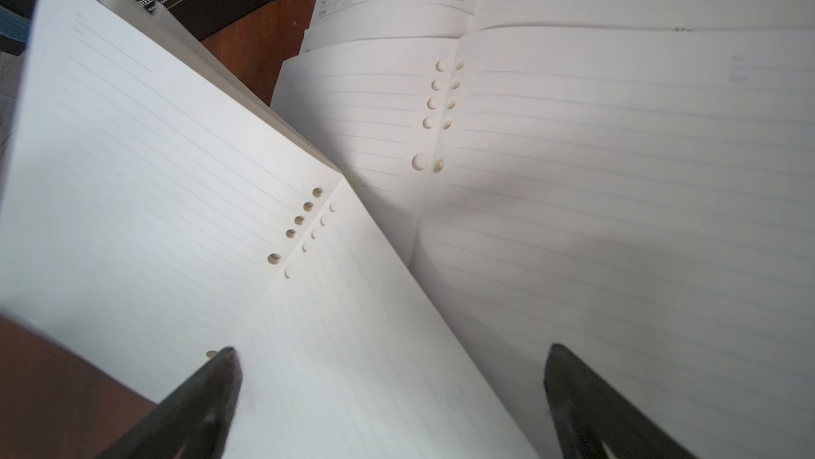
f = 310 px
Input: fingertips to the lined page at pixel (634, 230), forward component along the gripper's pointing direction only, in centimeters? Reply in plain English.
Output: Ignoring sideways offset, the lined page at pixel (634, 230) is ahead of the fingertips along the gripper's pointing direction by 3.2 centimeters.
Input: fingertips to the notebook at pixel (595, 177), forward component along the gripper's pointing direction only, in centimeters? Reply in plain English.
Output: Ignoring sideways offset, the notebook at pixel (595, 177) is ahead of the fingertips along the gripper's pointing direction by 4.7 centimeters.
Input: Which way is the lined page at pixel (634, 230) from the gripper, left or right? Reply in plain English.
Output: In the photo, the lined page at pixel (634, 230) is found to the right of the gripper.
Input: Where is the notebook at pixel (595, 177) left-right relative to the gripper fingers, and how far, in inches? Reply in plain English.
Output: The horizontal offset in the image from the tool tip to the notebook at pixel (595, 177) is 3.1 inches right.
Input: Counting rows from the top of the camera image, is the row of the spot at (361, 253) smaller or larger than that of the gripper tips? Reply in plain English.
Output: The row number is smaller for the spot at (361, 253).
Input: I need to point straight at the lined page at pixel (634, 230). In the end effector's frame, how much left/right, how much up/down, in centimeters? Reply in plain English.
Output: The alignment correction needed for the lined page at pixel (634, 230) in the end effector's frame is 8.7 centimeters right and 2.6 centimeters up.
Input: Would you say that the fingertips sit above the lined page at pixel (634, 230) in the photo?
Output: No.
